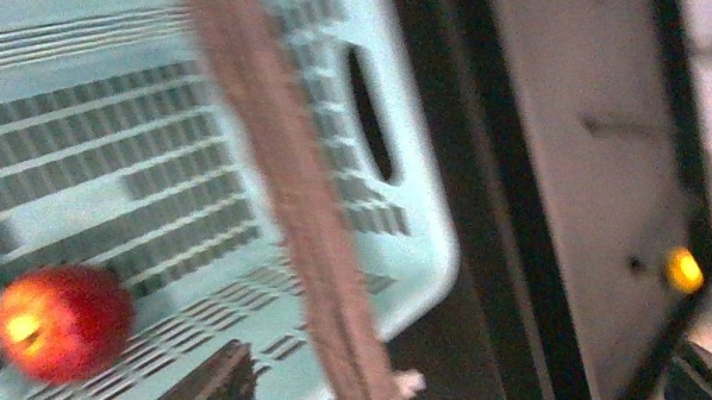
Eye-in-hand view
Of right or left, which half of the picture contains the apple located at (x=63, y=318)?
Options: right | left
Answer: left
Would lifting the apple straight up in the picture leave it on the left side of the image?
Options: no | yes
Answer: yes
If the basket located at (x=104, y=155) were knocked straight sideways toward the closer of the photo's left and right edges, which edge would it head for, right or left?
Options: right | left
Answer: left
